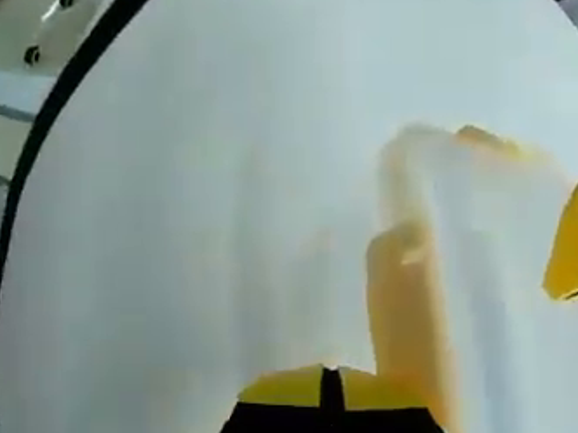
<question>depth of the point at (108, 186)
Roughly is fine. Tell me briefly.</question>
<answer>15 cm from the camera.</answer>
<question>I need the actual distance from the point at (110, 115) to the point at (268, 72), not the on-screen one. Roughly is fine. Tell me briefly.</question>
<answer>Best guess: 10 cm.</answer>
<question>Distance of the point at (110, 115) from camera < 30 cm?</question>
<answer>yes</answer>
<question>i need the depth for the point at (86, 143)
Roughly is fine. Tell me briefly.</question>
<answer>About 16 cm from the camera.</answer>
